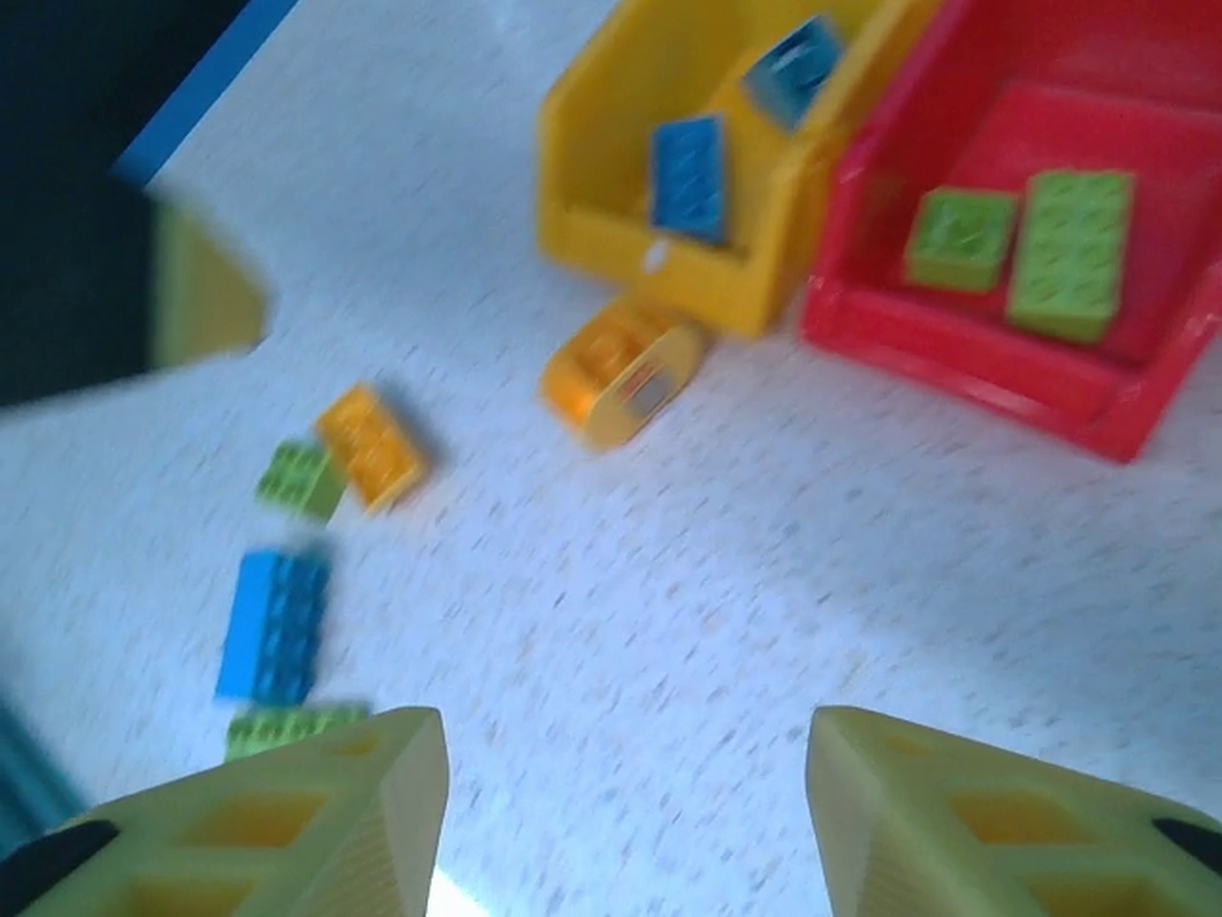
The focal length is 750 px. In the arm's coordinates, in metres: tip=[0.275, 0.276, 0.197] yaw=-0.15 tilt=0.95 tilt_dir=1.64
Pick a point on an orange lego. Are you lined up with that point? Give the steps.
Orange lego: pixel (363, 438)
Spot straight below the gripper: (787, 799)
Error right in the picture ~ -0.174 m
Error up in the picture ~ 0.157 m
Picture right, in the arm's axes = (cos(yaw), sin(yaw)) = (cos(-0.15), sin(-0.15)) = (0.989, -0.149)
Picture up, in the arm's axes = (-sin(yaw), cos(yaw)) = (0.149, 0.989)
Move = error right * picture right + error up * picture up = -0.174 * (0.989, -0.149) + 0.157 * (0.149, 0.989) = (-0.149, 0.181) m
Target = tip + move = (0.275, 0.276) + (-0.149, 0.181) = (0.126, 0.457) m
Distance to move = sqrt((-0.149)**2 + 0.181**2) = 0.234 m
Lined up (within 0.02 m)? 0.234 >= 0.02, so no
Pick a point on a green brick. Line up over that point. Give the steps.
Green brick: pixel (1075, 228)
Spot straight below the gripper: (787, 799)
Error right in the picture ~ 0.130 m
Error up in the picture ~ 0.190 m
Picture right, in the arm's axes = (cos(yaw), sin(yaw)) = (cos(-0.15), sin(-0.15)) = (0.989, -0.149)
Picture up, in the arm's axes = (-sin(yaw), cos(yaw)) = (0.149, 0.989)
Move = error right * picture right + error up * picture up = 0.130 * (0.989, -0.149) + 0.190 * (0.149, 0.989) = (0.157, 0.169) m
Target = tip + move = (0.275, 0.276) + (0.157, 0.169) = (0.432, 0.445) m
Distance to move = sqrt(0.157**2 + 0.169**2) = 0.231 m
Lined up before moving (within 0.02 m)? 0.231 >= 0.02, so no
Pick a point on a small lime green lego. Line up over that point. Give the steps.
Small lime green lego: pixel (302, 482)
Spot straight below the gripper: (787, 799)
Error right in the picture ~ -0.205 m
Error up in the picture ~ 0.139 m
Picture right, in the arm's axes = (cos(yaw), sin(yaw)) = (cos(-0.15), sin(-0.15)) = (0.989, -0.149)
Picture up, in the arm's axes = (-sin(yaw), cos(yaw)) = (0.149, 0.989)
Move = error right * picture right + error up * picture up = -0.205 * (0.989, -0.149) + 0.139 * (0.149, 0.989) = (-0.182, 0.168) m
Target = tip + move = (0.275, 0.276) + (-0.182, 0.168) = (0.093, 0.444) m
Distance to move = sqrt((-0.182)**2 + 0.168**2) = 0.248 m
Lined up before moving (within 0.02 m)? 0.248 >= 0.02, so no
